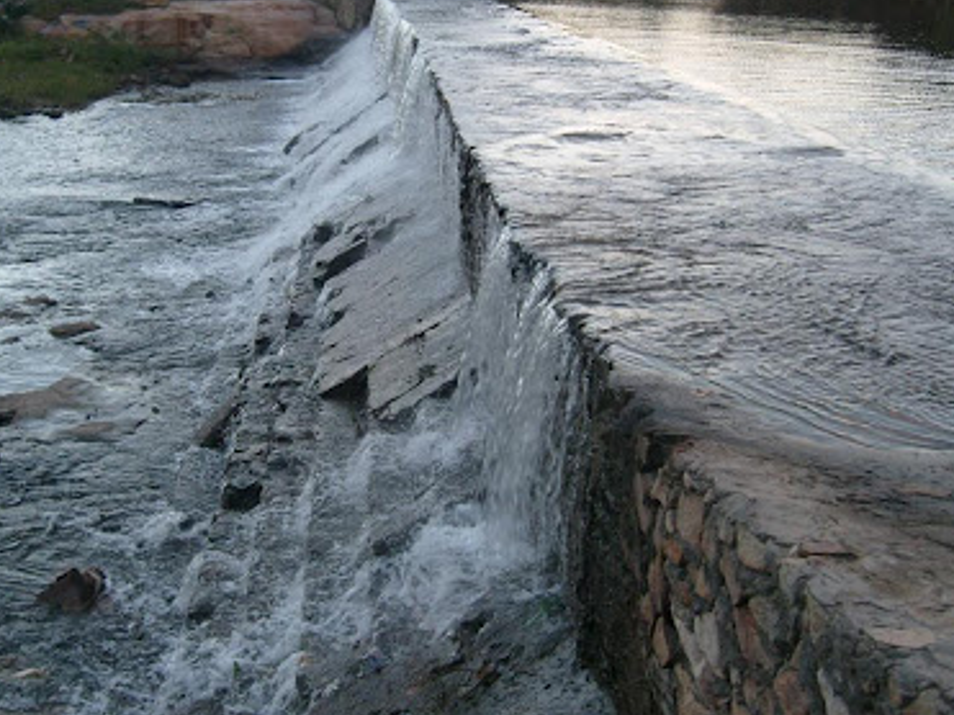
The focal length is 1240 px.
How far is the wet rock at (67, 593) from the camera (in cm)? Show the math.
Edges: (40, 592), (104, 591)
True size ≈ 27.2 cm
Apparent size = √((104 - 40)² + (592 - 591)²) = 64 px
Distance from the camera = focal length · true size / apparent size = 1240 · 27.2 / 64 = 527.0 cm
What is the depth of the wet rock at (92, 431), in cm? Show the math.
Edges: (64, 433), (114, 430)
True size ≈ 28.1 cm
Apparent size = √((114 - 64)² + (433 - 430)²) = 50 px
Distance from the camera = focal length · true size / apparent size = 1240 · 28.1 / 50 = 696.9 cm
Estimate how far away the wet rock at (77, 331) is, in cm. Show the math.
Edges: (49, 334), (98, 324)
True size ≈ 35.2 cm
Apparent size = √((98 - 49)² + (334 - 324)²) = 50 px
Distance from the camera = focal length · true size / apparent size = 1240 · 35.2 / 50 = 873.0 cm
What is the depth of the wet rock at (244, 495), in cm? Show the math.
Edges: (221, 495), (261, 495)
True size ≈ 18.8 cm
Apparent size = 261 - 221 = 40 px
Distance from the camera = focal length · true size / apparent size = 1240 · 18.8 / 40 = 582.8 cm
